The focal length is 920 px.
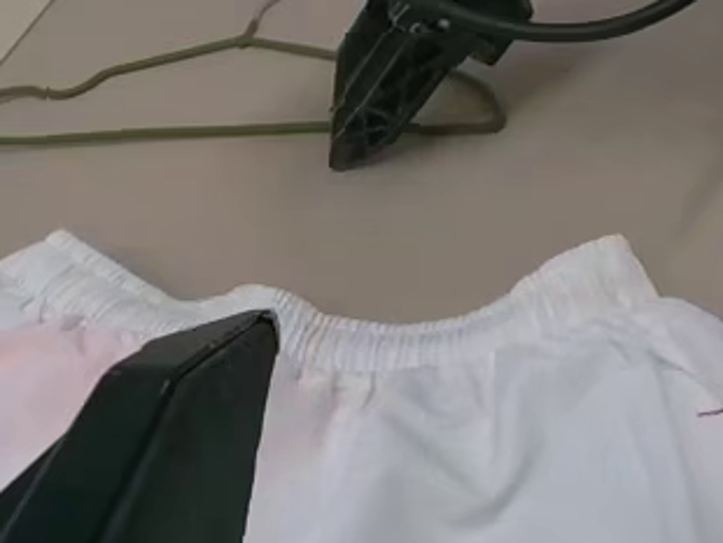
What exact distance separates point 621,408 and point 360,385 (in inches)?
3.18

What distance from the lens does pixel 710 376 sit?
25.5 cm

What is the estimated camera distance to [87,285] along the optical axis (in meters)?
0.352

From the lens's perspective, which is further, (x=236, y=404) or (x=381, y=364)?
(x=381, y=364)

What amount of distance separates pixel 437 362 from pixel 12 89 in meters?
0.317

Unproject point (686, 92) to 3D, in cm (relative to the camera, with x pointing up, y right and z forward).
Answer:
(7.8, 13.9, 38.3)

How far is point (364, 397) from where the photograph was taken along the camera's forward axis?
28.4cm

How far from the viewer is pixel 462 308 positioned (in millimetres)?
318

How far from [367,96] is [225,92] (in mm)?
115

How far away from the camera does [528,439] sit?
258 mm

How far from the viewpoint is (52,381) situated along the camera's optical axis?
315 mm

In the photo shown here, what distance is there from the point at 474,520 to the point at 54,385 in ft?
0.488

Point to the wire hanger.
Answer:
(108, 136)

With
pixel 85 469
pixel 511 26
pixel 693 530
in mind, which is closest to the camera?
pixel 85 469

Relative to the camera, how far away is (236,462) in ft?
0.304

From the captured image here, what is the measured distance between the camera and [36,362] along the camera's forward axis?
0.323 m

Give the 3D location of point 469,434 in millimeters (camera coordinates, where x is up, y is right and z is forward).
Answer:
(-47, 32, 265)

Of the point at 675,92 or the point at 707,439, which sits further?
the point at 675,92
